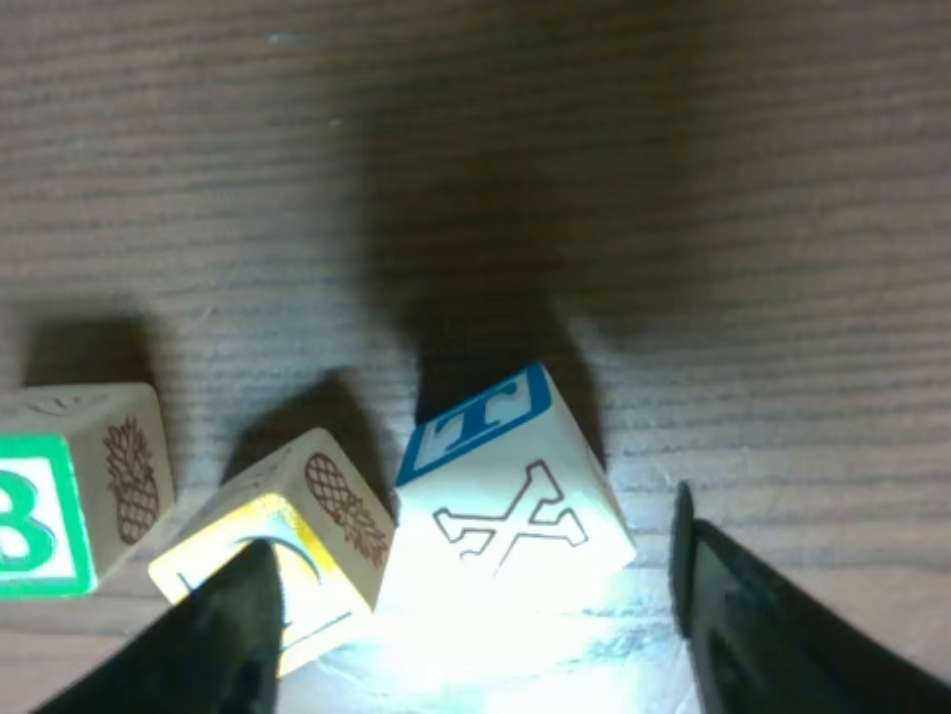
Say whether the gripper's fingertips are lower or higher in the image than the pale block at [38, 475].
Lower
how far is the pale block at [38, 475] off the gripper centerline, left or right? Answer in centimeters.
Left: 7.1 centimeters
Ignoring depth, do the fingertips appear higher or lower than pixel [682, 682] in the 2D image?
Higher
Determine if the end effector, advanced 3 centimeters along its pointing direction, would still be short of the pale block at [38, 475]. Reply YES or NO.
NO
